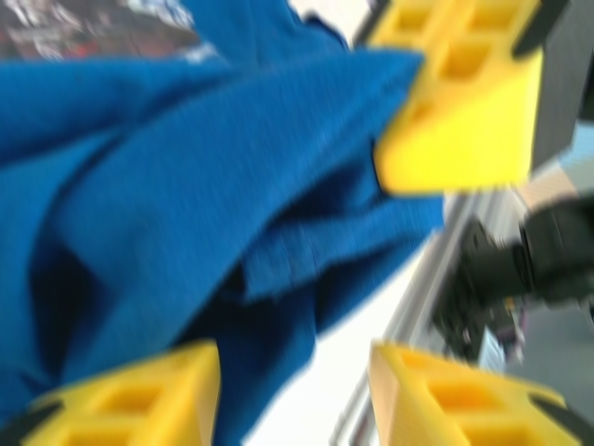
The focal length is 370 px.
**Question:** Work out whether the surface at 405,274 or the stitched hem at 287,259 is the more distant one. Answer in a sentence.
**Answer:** The surface at 405,274 is the farther one.

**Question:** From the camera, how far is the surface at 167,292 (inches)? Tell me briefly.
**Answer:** Depth: 3.1 inches.

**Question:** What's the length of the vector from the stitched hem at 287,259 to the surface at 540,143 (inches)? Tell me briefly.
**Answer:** About 2.6 inches, straight-line.

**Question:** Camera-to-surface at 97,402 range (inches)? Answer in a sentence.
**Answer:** The surface at 97,402 sits about 2.5 inches away.

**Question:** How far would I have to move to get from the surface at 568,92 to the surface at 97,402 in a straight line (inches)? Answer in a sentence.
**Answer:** I get 4.7 inches.

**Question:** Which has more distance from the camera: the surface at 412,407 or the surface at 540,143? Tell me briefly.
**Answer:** Looks like the surface at 540,143.

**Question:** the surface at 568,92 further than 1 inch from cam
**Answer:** Yes

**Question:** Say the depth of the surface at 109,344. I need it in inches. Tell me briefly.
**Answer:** Close to 3.3 inches.

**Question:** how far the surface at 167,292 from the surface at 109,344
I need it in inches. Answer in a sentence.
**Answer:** The distance is about 0.8 inches.

